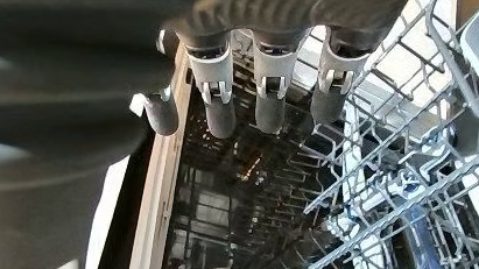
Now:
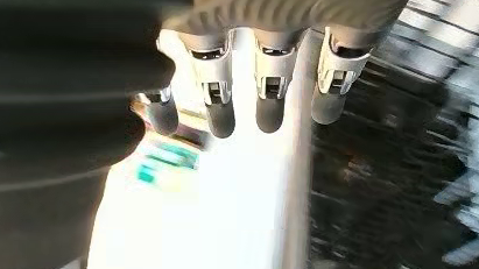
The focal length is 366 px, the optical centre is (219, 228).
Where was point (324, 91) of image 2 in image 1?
on the gripper
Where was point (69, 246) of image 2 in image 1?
on the gripper
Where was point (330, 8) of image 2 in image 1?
on the gripper
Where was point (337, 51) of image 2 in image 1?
on the gripper
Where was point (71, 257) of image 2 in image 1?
on the gripper
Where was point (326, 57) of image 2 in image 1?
on the gripper
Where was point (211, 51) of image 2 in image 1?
on the gripper
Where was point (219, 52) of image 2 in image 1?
on the gripper
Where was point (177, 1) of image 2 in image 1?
on the gripper
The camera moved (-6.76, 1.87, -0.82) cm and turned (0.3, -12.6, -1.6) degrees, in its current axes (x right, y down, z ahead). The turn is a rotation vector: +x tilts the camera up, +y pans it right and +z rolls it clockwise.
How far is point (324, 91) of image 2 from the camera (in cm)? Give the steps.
Match in image 1: it moves with the camera, so can't triangulate
Depth by eye ≈ 15.6 cm
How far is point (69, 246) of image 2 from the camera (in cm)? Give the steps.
Match in image 1: it moves with the camera, so can't triangulate
Depth by eye ≈ 6.5 cm
